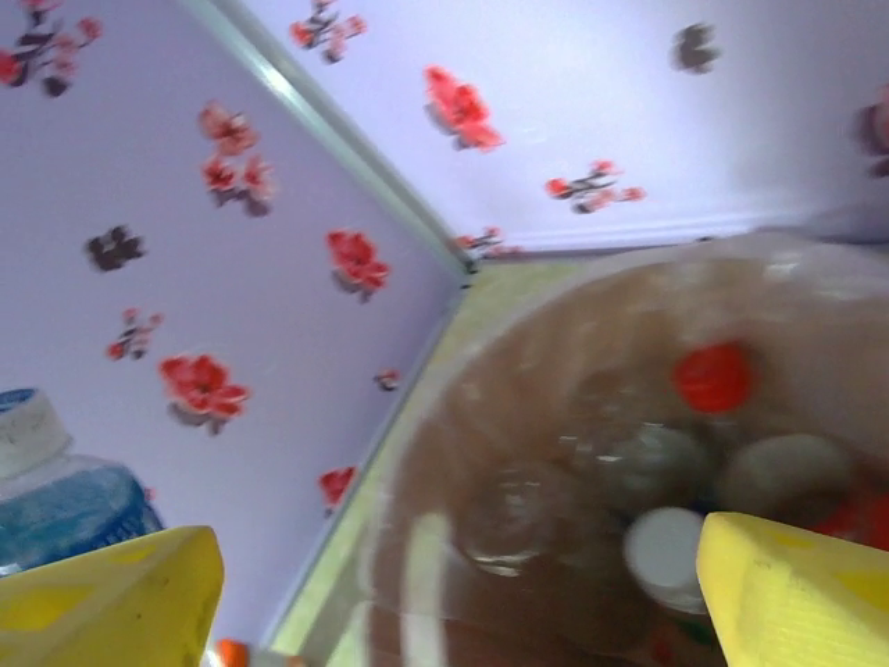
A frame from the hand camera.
[request] If the red cap @ column 711, row 378 is struck on the side facing toward the blue bottle @ column 70, row 506, which way does it get knocked from the camera's view, right or left?
[reply] right
[request] Going sideways from the left border of the picture to the blue bottle @ column 70, row 506, would the path cross the red cap @ column 711, row 378's horizontal position?
[reply] no
[request] Placing a thin print of this photo face down on a lightbox and looking down through the paper, which side would the white cap @ column 661, row 541 appear on: right or left?
[reply] left
